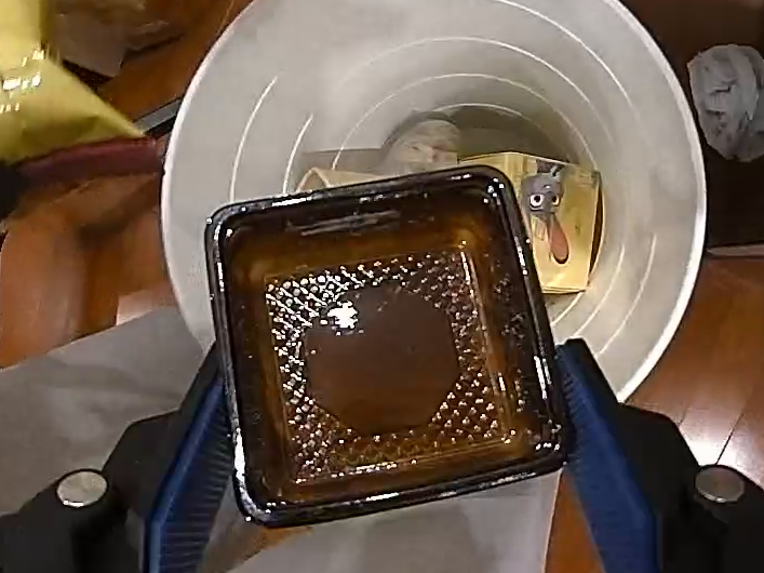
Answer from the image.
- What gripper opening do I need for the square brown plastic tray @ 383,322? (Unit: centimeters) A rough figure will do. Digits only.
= 5
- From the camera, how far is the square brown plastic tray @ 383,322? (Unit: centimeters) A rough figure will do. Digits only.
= 11
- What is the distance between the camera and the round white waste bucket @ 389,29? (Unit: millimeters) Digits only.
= 400
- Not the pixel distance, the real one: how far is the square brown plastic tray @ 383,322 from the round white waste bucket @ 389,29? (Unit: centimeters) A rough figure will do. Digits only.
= 32
